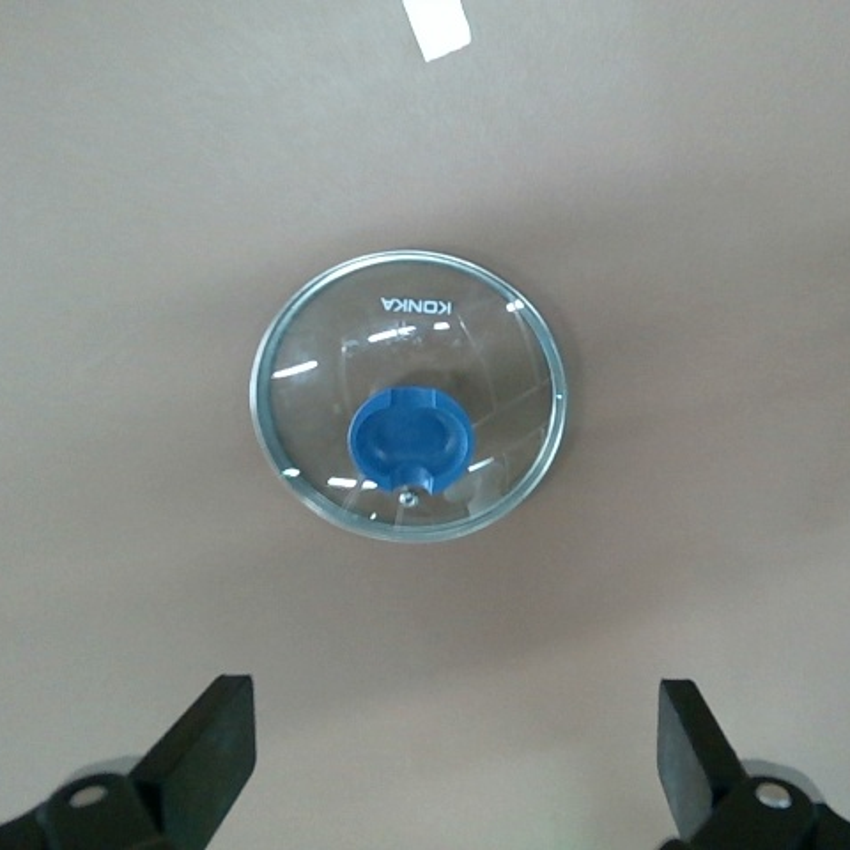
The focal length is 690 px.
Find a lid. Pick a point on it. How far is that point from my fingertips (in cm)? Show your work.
Where the fingertips would meet: at (460, 692), depth: about 16.4 cm
Lid: at (409, 397), depth: about 33.3 cm
Forward = object depth - fingertip depth = 33.3 - 16.4 = 16.9 cm
Right of the fingertips: about -3.5 cm
Down from the fingertips: about -7.9 cm
Total distance = sqrt(forward^2 + right^2 + down^2) = sqrt(16.9^2 + (-3.5)^2 + (-7.9)^2) = 19.0 cm
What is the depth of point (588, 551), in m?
0.435
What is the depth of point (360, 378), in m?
0.378
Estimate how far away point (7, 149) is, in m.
0.318
